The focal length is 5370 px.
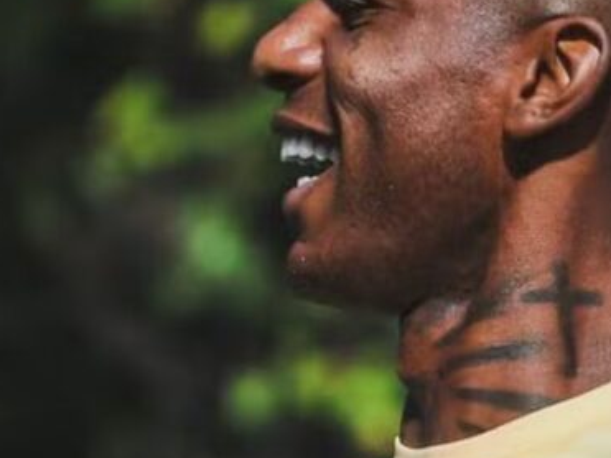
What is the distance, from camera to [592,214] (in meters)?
6.16

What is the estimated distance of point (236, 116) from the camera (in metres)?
16.1

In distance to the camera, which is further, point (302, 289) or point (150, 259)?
point (150, 259)

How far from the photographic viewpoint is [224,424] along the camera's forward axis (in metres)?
18.1

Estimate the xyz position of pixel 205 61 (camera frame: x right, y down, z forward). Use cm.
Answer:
(-31, -52, 1666)

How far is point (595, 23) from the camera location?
20.0ft

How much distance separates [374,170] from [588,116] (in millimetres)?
270

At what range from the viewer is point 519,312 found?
617cm

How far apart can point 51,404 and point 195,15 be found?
3261 millimetres

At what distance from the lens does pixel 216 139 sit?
16048 millimetres

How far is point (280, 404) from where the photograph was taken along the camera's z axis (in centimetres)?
1595

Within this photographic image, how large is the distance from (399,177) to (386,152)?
0.03m

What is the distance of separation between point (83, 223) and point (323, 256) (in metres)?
12.1

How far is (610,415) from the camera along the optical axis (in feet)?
19.6

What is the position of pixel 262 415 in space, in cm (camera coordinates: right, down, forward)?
(-13, 56, 1603)

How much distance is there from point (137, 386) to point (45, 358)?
0.68m

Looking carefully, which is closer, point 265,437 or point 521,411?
point 521,411

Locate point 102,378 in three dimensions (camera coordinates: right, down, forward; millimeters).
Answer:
(-734, 540, 19467)

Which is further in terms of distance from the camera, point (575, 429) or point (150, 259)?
point (150, 259)

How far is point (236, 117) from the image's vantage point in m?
16.1

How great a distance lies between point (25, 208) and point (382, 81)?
12.6 metres
